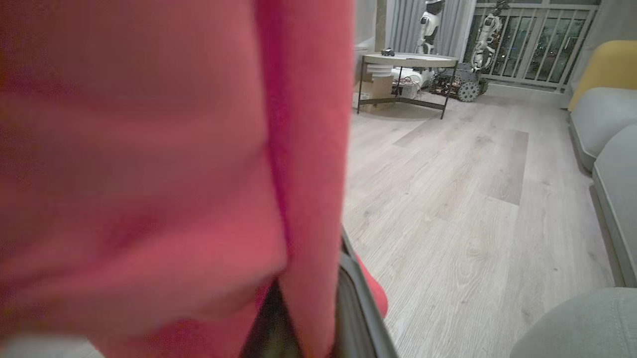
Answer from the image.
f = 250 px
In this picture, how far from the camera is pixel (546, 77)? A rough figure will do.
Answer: The photo places pixel (546, 77) at a depth of 2.8 m.
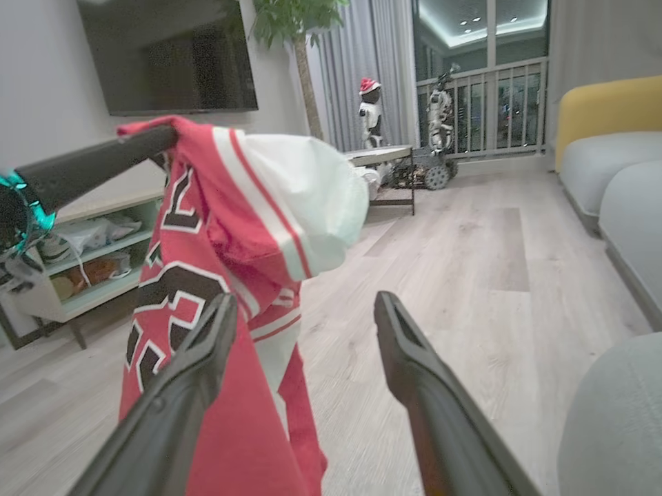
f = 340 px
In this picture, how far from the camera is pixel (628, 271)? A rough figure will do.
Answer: The photo places pixel (628, 271) at a depth of 1.2 m.
